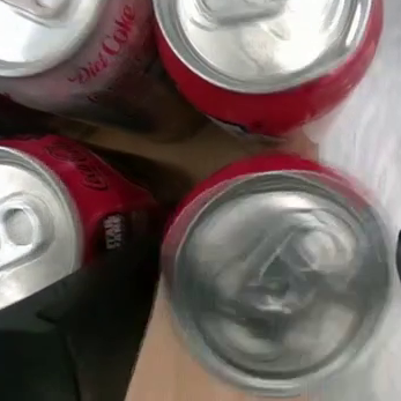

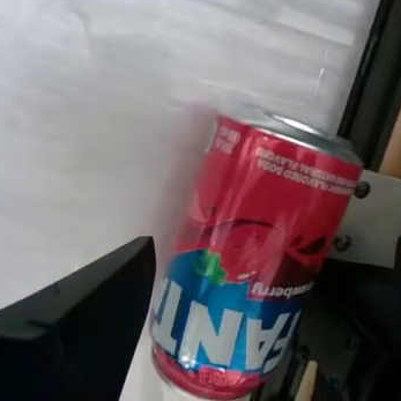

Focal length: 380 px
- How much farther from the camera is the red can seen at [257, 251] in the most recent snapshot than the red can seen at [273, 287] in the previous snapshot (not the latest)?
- 0.041 m
